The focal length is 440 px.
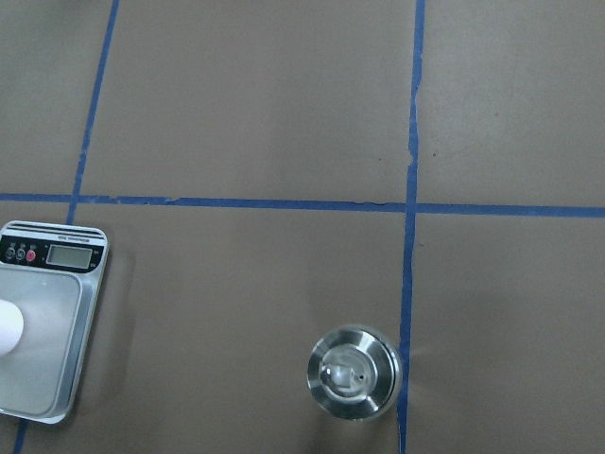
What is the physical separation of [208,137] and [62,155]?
0.194 metres

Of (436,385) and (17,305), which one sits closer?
(436,385)

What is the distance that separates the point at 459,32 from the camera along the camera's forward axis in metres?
0.474

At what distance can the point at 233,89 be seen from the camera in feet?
1.694

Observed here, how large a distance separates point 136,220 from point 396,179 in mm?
294

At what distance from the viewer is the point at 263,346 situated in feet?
1.426

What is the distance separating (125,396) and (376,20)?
0.493m

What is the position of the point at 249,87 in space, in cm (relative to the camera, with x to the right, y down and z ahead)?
(-6.4, -16.2, 51.3)

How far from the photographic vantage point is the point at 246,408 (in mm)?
423

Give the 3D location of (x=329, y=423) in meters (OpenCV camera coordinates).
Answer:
(0.024, 0.183, 0.404)

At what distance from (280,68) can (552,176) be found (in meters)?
0.312

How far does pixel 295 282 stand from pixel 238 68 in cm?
26.6

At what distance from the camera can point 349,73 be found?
19.29 inches

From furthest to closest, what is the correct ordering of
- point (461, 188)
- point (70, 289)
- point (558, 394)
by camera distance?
point (70, 289) > point (461, 188) > point (558, 394)

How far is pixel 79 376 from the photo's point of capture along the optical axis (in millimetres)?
465

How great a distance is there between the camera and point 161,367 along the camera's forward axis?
0.451m

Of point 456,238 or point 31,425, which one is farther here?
point 31,425

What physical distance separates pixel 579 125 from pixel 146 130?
0.469 metres

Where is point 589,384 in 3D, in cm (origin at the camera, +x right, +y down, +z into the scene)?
(24.3, 13.5, 37.0)

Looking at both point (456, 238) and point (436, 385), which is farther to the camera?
point (456, 238)

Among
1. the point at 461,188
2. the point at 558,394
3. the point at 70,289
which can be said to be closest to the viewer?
the point at 558,394

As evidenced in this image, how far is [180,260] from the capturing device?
1.561 ft

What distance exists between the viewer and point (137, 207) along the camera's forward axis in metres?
0.504
